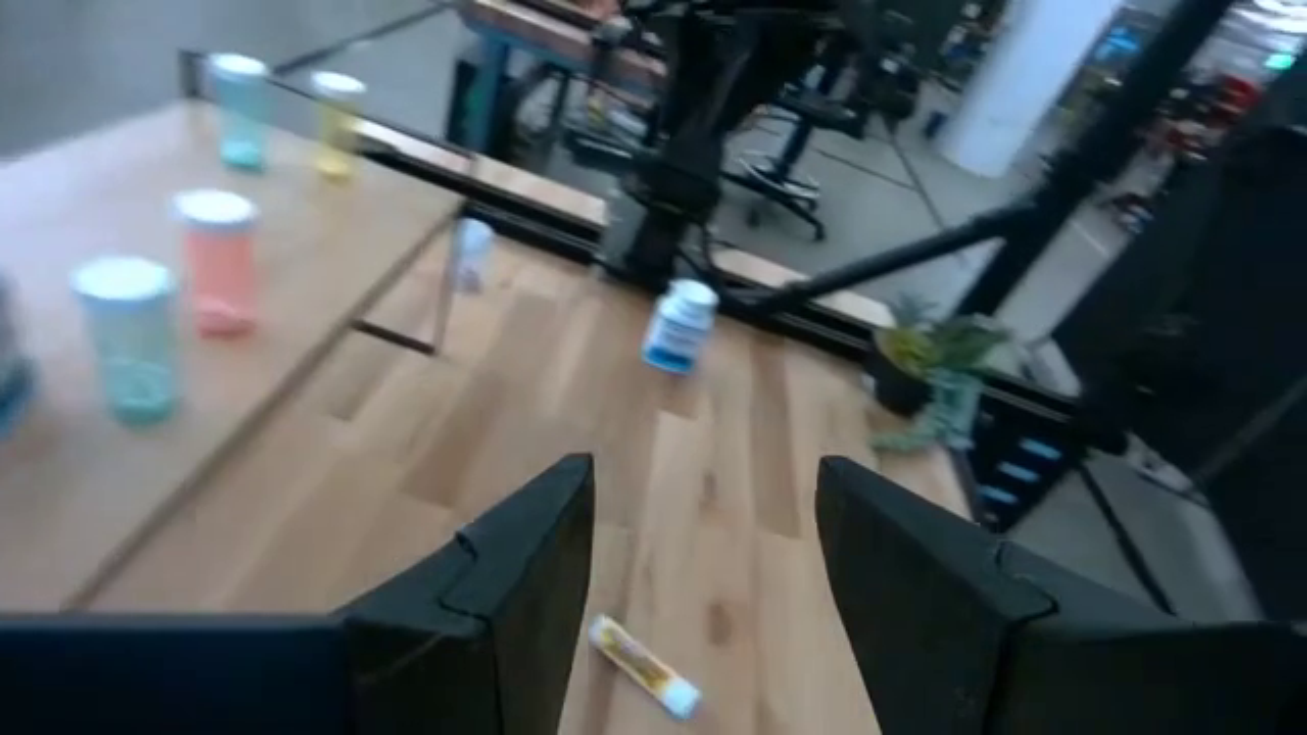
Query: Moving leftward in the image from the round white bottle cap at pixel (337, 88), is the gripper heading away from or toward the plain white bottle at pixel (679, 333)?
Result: away from
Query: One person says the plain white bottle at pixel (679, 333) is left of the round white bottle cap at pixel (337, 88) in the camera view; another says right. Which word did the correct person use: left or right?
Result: right
